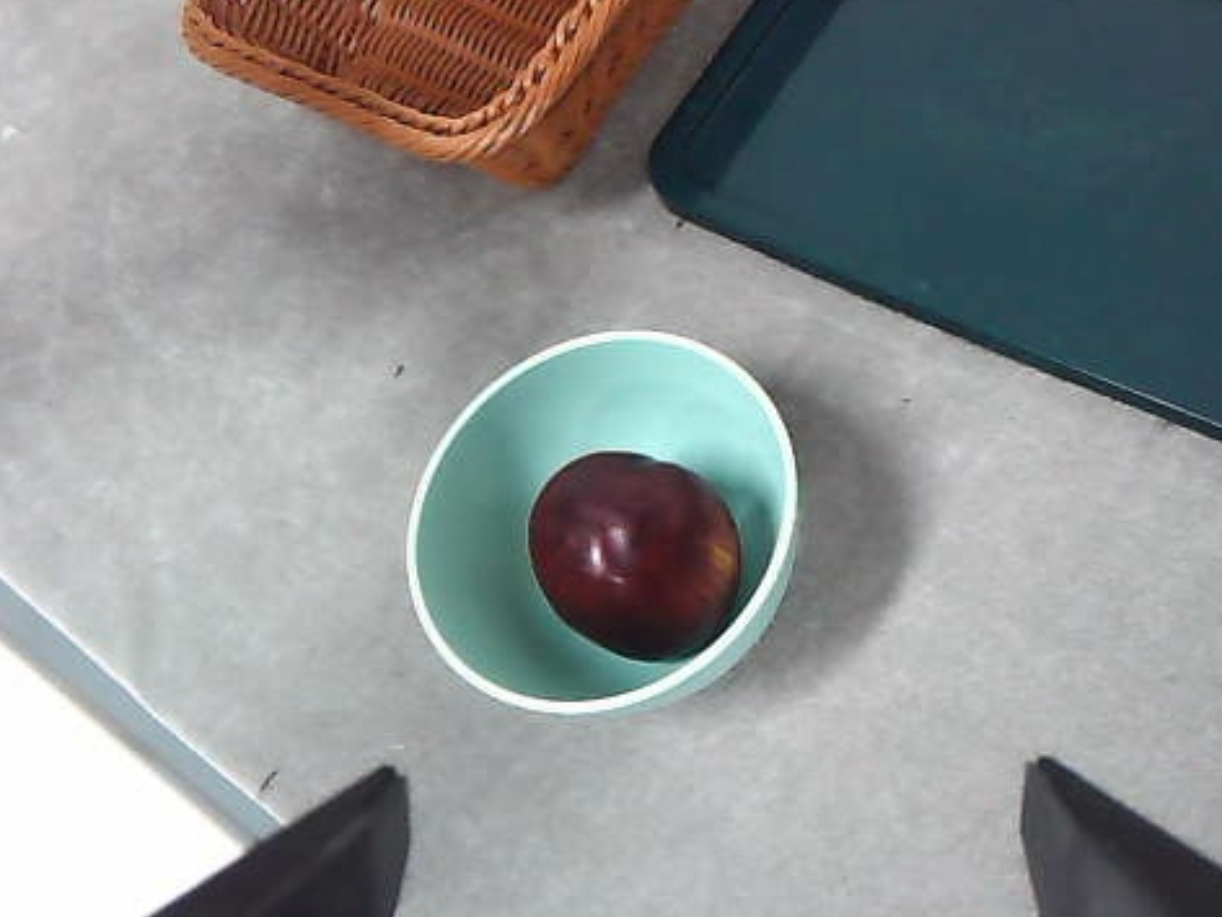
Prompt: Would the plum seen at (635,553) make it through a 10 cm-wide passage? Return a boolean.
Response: true

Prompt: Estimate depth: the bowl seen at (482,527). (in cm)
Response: approximately 36.7 cm

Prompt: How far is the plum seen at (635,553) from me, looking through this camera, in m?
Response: approximately 0.327 m

